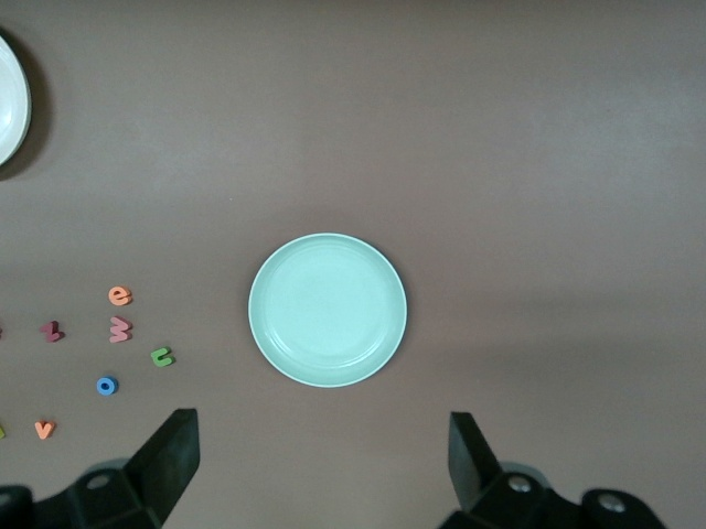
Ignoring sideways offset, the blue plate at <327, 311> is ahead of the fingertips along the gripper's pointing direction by 39 cm.
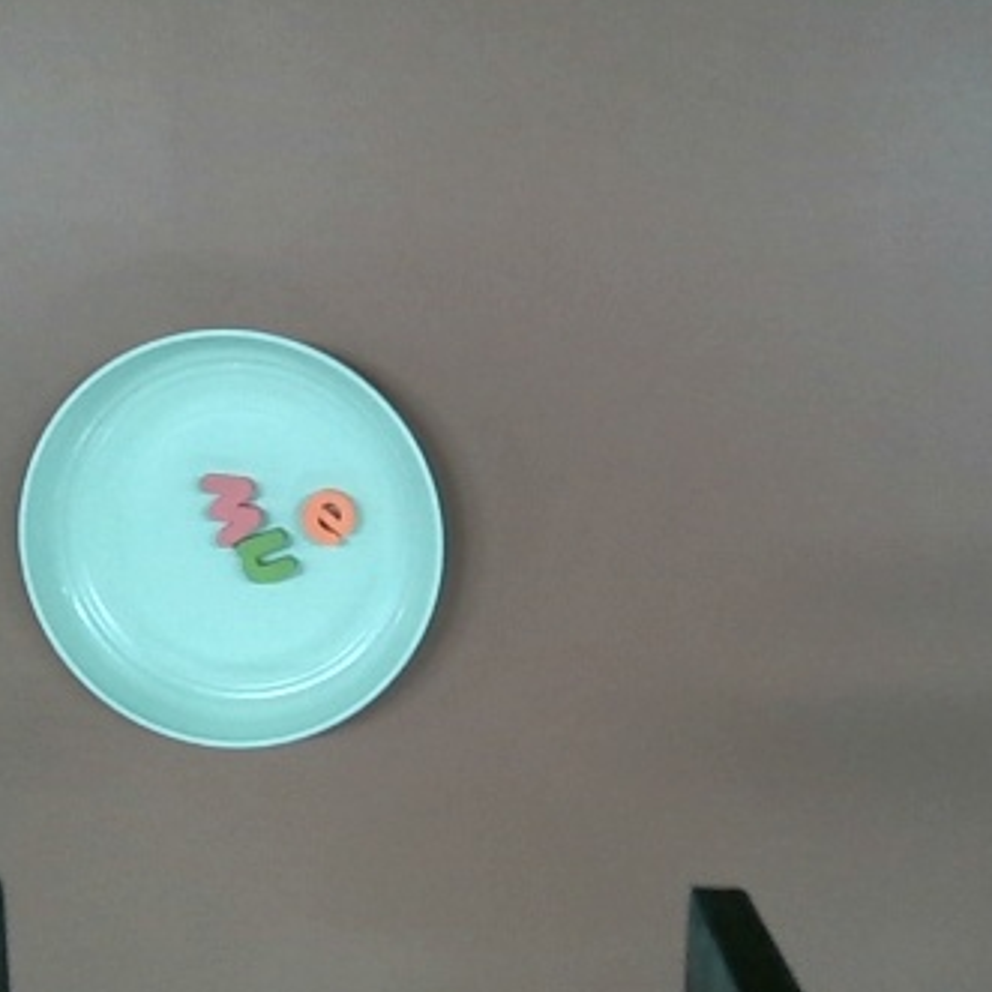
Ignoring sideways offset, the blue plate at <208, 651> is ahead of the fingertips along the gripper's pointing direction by 40 cm.
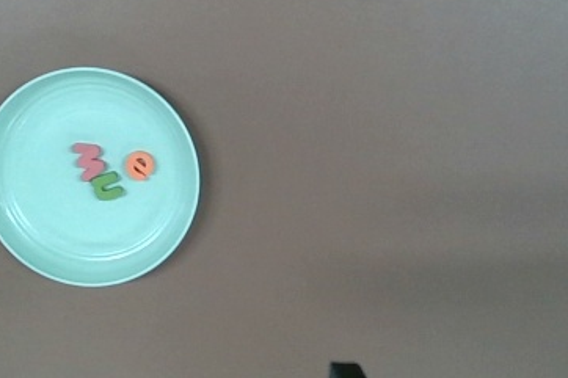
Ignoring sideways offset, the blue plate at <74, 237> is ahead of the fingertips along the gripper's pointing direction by 40 cm.
